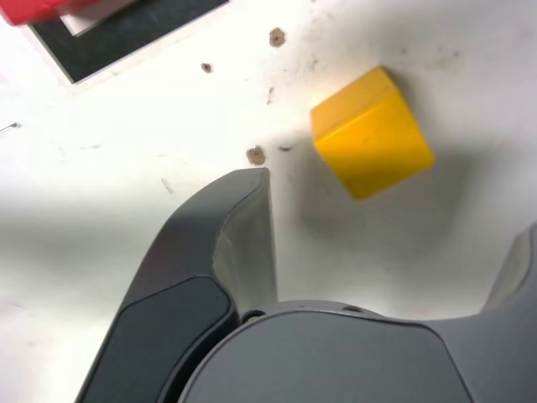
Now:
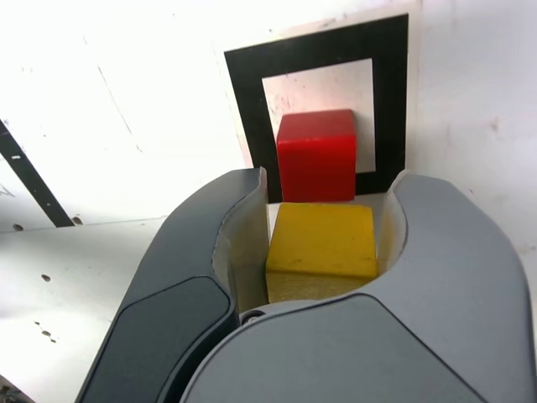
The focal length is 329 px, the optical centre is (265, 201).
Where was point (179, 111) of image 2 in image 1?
out of view
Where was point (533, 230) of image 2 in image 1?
[440, 18]
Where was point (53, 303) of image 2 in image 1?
out of view
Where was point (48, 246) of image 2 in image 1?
out of view
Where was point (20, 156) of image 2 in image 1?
out of view
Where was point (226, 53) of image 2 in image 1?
out of view
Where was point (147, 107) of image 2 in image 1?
out of view
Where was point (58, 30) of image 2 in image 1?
out of view
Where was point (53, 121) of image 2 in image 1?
out of view
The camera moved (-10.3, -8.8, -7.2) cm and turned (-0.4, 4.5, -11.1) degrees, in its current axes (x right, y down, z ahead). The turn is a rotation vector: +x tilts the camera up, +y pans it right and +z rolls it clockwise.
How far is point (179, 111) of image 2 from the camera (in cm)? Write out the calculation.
Same point in image 1: out of view, so can't triangulate
Estimated depth ≈ 20.7 cm
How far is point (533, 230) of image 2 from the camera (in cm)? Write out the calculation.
Same point in image 1: (440, 18)
Lens distortion: small
With the camera's turn undone = (440, 18) rotated by (0.4, -4.5, 11.1) degrees = (439, 56)
Disparity in y = 56 - 230 = -174 px
Pixels from centre = 56 - 201 = -145 px
Depth = (focal length * move down - pixels from centre * move ahead) / disparity = (329 * (-8.8) - (-145) * (-7.2)) / (-174) = (-2895.2 - 1044) / (-174) = -3939.2 / (-174) = 22.6 cm
